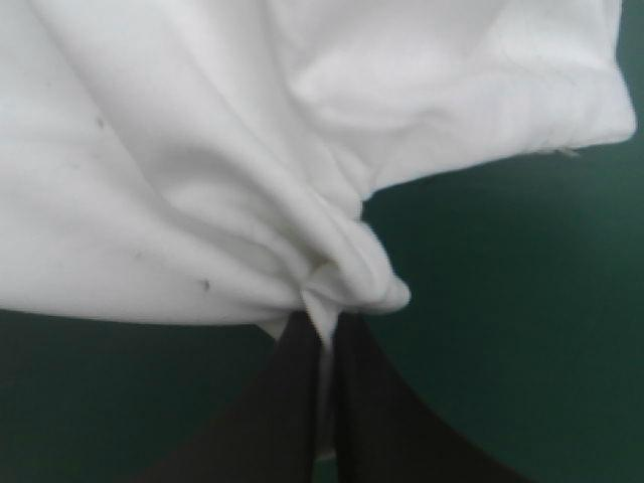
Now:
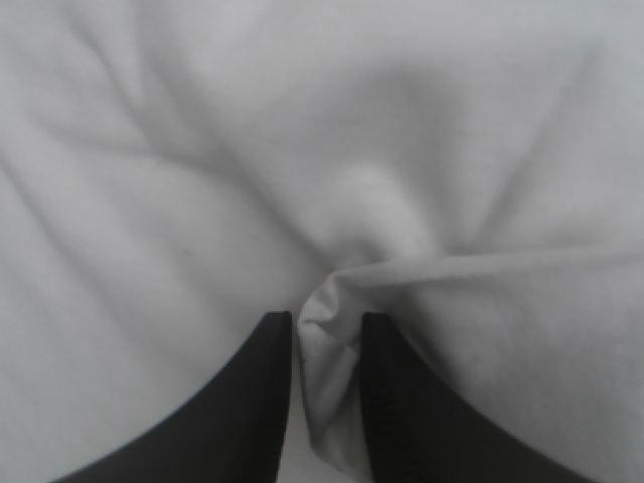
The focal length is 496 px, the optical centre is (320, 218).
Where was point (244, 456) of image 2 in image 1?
on the gripper
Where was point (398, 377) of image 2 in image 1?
on the gripper
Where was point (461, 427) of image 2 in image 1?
on the gripper
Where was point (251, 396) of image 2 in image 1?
on the gripper
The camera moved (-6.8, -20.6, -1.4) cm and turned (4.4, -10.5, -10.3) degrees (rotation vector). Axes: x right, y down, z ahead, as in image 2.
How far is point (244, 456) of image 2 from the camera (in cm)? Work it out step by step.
In image 1: it moves with the camera, so can't triangulate
Depth: about 6.5 cm
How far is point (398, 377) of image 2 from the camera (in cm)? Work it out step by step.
In image 1: it moves with the camera, so can't triangulate
Depth: about 8.8 cm
